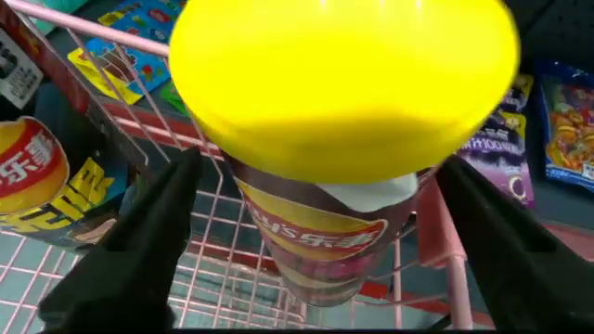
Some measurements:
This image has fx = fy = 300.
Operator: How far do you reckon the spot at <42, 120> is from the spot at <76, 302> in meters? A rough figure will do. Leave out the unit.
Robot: 0.09
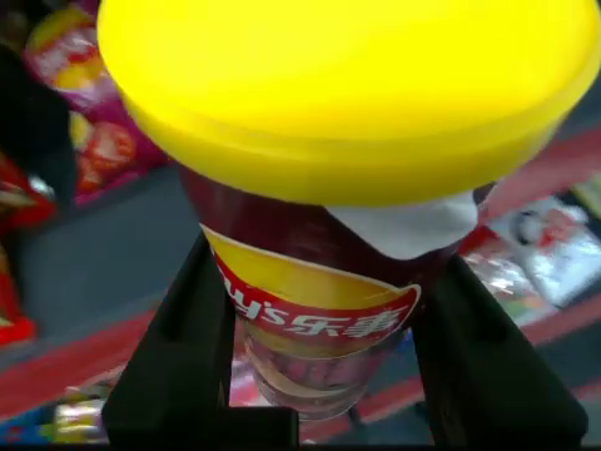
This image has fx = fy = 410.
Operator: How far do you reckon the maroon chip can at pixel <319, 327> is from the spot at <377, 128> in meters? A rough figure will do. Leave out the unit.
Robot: 0.04
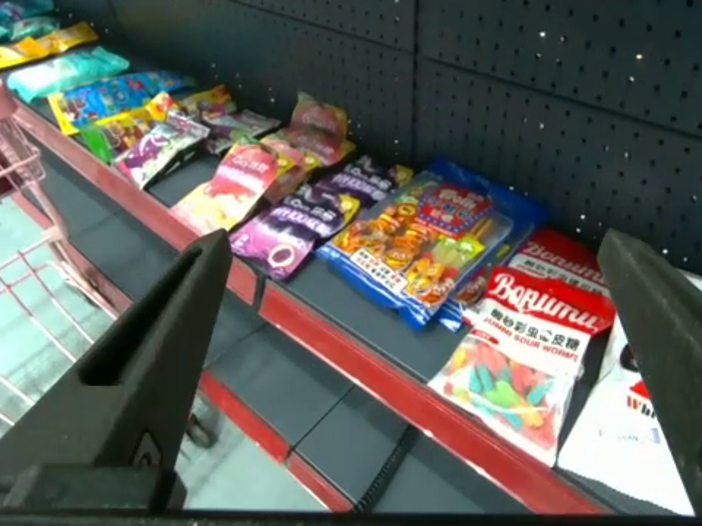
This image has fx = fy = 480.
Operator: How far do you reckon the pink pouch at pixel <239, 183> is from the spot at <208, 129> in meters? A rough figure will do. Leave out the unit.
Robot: 0.15
